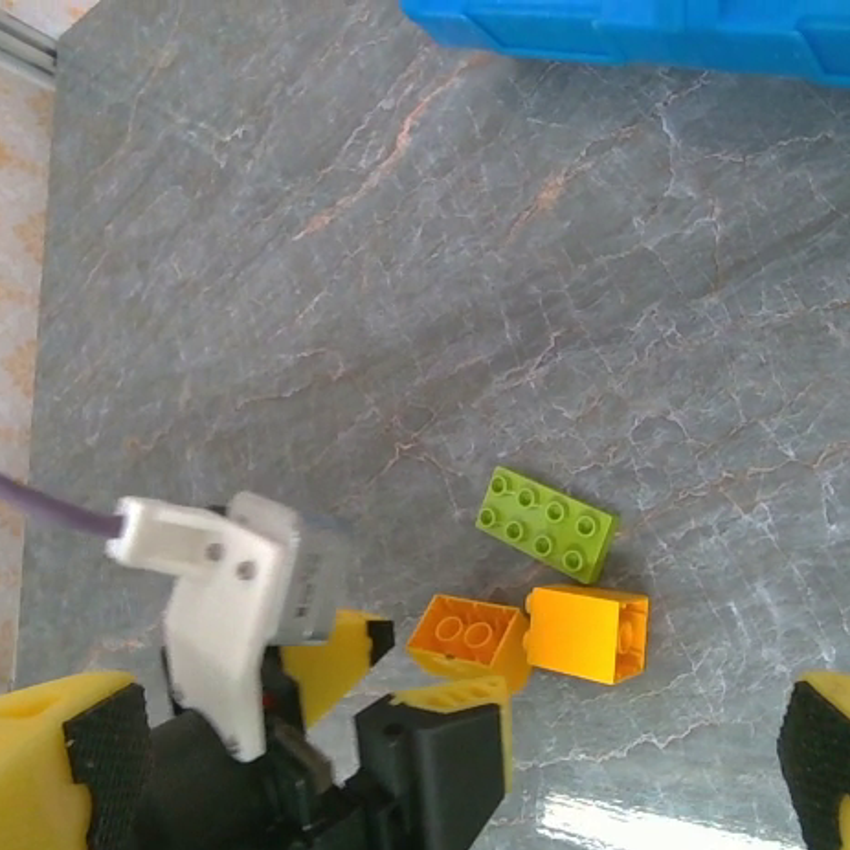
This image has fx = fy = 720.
the green brick fingertip range	23.2 cm
